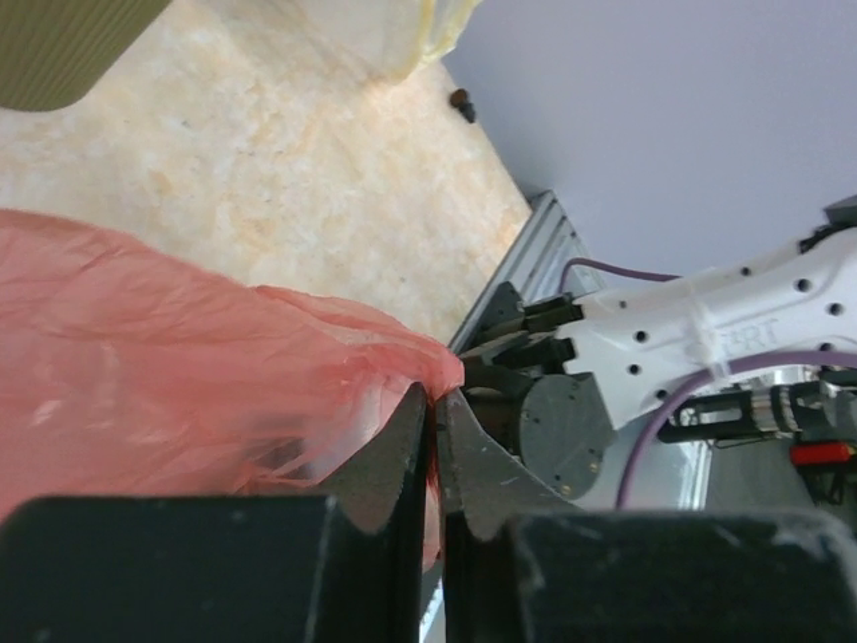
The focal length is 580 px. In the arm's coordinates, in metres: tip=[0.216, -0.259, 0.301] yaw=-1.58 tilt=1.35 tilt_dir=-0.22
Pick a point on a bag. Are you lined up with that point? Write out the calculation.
Bag: at (169, 409)
Going straight down, the gripper lands at: (131, 476)
Offset right in the image ≈ 0.008 m
Offset up in the image ≈ 0.034 m
Image right, in the arm's axes = (cos(yaw), sin(yaw)) = (cos(-1.58), sin(-1.58)) = (-0.009, -1.000)
Image up, in the arm's axes = (-sin(yaw), cos(yaw)) = (1.000, -0.009)
Move = offset right × image right + offset up × image up = 0.008 × (-0.009, -1.000) + 0.034 × (1.000, -0.009) = (0.034, -0.008) m
Target = tip + move = (0.216, -0.259) + (0.034, -0.008) = (0.250, -0.267) m
Distance to move = √(0.034² + (-0.008)²) = 0.035 m
Lined up (within 0.02 m)? 0.035 ≥ 0.02, so no
